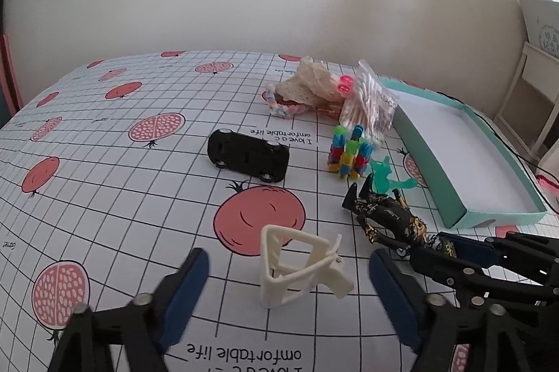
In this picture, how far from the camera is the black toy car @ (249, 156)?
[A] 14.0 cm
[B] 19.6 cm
B
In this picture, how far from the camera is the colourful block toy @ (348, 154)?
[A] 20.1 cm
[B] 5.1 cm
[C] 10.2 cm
A
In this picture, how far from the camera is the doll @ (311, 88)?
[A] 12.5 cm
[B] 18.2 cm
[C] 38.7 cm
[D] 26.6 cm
D
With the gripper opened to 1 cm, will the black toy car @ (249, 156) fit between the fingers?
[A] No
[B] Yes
A
